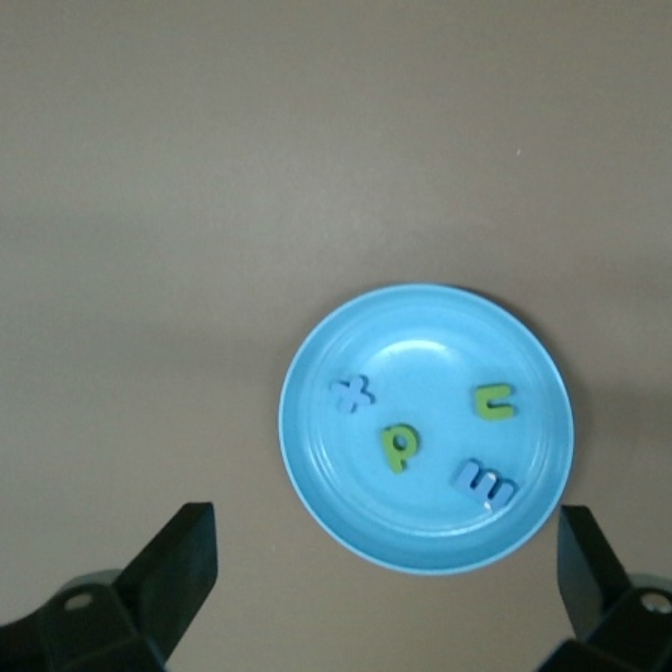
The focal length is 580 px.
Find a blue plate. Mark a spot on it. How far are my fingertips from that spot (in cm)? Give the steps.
Where the fingertips would meet: at (386, 538), depth ≈ 16.4 cm
Blue plate: at (426, 432), depth ≈ 40.8 cm
Forward = object depth - fingertip depth = 40.8 - 16.4 = 24.4 cm
Right of the fingertips ≈ 1.3 cm
Down from the fingertips ≈ 1.8 cm
Straight-line distance = √(forward² + right² + down²) = √(24.4² + 1.3² + 1.8²) = 24.5 cm
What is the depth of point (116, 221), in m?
0.43
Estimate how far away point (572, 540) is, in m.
0.14
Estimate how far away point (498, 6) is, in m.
0.38
